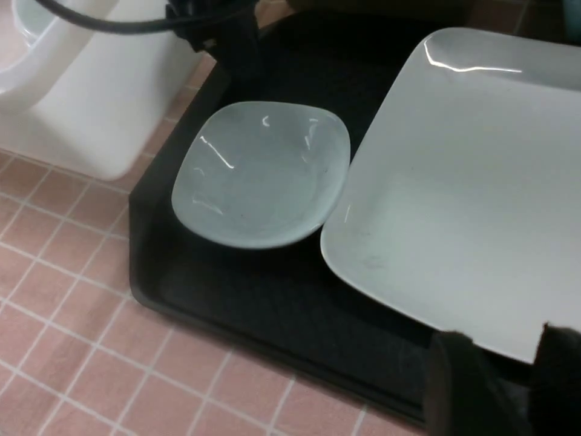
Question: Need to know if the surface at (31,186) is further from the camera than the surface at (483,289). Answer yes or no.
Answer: Yes

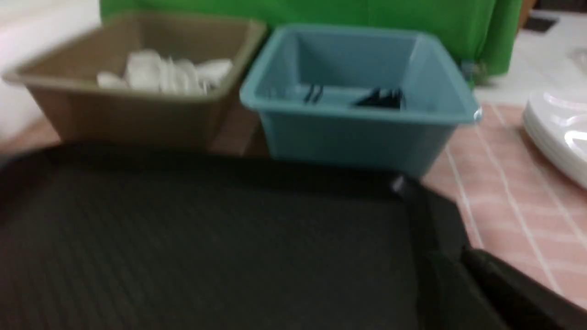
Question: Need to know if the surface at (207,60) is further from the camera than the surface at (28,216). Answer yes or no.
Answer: Yes

